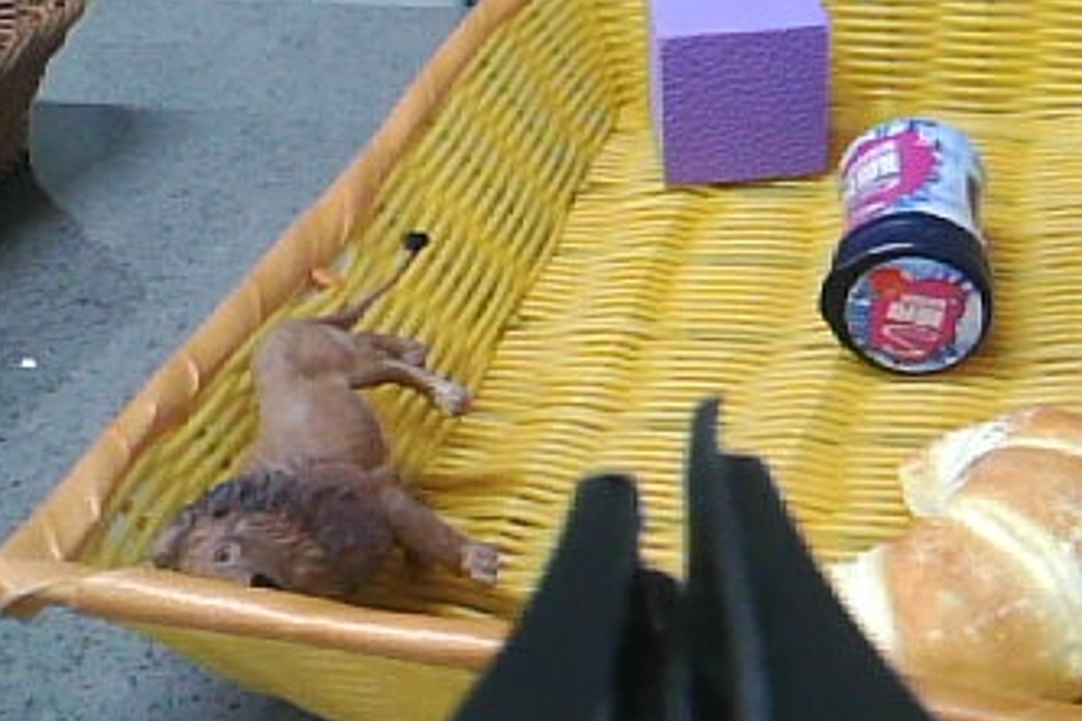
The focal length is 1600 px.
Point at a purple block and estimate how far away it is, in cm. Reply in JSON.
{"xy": [739, 34], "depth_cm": 54.7}
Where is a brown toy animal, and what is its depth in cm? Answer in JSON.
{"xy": [307, 521], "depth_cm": 35.3}
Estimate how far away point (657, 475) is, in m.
0.43
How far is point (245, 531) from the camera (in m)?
0.34
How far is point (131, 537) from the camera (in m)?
0.35
